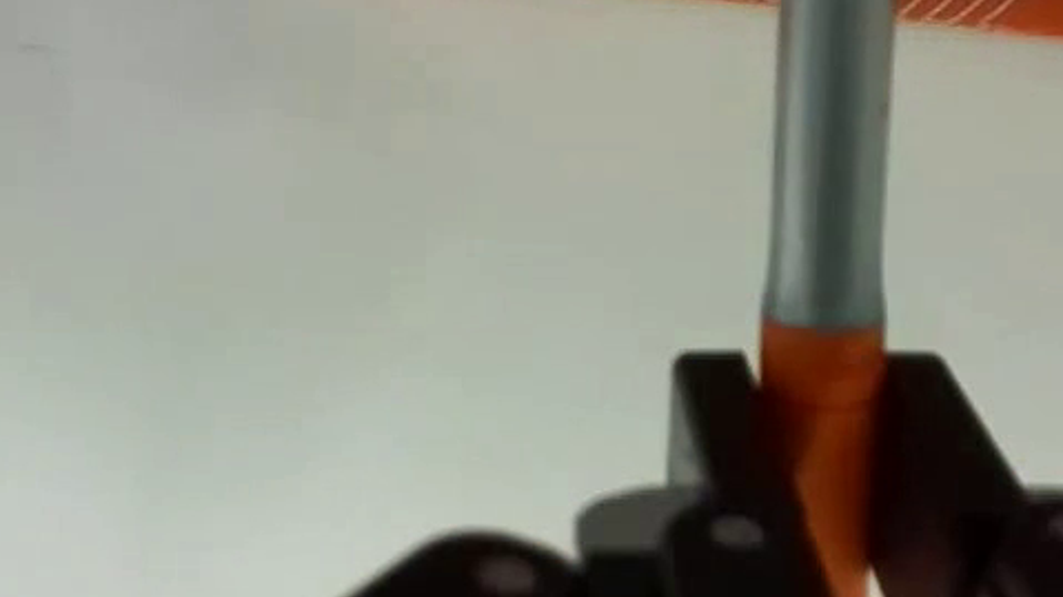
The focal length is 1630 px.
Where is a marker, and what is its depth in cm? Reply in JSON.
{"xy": [839, 52], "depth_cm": 15.7}
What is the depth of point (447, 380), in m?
1.012
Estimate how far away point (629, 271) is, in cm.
101.7
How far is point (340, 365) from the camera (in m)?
1.012
